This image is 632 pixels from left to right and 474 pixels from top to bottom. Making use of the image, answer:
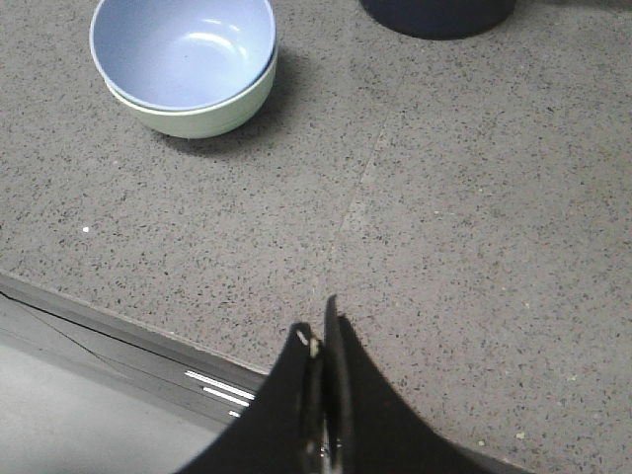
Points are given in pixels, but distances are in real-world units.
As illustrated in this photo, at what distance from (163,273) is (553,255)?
26.5 centimetres

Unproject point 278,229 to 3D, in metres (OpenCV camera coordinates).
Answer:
(-0.024, 0.003, 0.350)

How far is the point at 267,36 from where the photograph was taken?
0.37 m

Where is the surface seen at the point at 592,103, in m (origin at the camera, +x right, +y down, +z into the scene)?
(0.225, -0.099, 0.396)

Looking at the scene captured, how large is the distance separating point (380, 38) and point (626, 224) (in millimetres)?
257

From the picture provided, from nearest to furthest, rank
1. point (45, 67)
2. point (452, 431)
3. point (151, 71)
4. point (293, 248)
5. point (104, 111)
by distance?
1. point (452, 431)
2. point (293, 248)
3. point (151, 71)
4. point (104, 111)
5. point (45, 67)

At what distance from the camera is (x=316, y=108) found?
1.344 ft

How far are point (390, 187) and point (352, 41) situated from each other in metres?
0.17

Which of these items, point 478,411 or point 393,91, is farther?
point 393,91

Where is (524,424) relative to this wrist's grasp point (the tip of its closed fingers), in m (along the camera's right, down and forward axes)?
(0.116, 0.080, 0.159)

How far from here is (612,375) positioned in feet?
0.94

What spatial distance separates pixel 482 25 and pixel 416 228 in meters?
0.22

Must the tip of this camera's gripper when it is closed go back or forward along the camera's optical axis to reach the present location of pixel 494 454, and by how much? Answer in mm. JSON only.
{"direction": "forward", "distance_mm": 152}

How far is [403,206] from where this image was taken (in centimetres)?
35.4

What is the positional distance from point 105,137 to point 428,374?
1.016 ft

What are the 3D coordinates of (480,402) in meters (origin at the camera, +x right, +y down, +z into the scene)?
(0.097, 0.102, 0.283)

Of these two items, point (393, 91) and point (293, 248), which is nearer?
point (293, 248)

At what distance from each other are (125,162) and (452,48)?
0.30 metres

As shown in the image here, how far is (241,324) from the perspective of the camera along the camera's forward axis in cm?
31.4

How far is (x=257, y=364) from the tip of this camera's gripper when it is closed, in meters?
0.20

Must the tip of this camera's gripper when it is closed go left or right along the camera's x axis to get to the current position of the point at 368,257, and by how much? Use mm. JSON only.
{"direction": "right", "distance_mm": 36}

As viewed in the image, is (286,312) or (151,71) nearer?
(286,312)

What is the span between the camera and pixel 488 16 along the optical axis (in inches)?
16.95

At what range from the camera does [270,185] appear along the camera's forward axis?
0.37 meters

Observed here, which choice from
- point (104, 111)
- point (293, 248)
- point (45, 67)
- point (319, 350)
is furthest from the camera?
point (45, 67)

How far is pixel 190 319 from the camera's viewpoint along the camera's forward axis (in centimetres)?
31.7

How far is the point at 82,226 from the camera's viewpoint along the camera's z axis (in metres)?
0.36
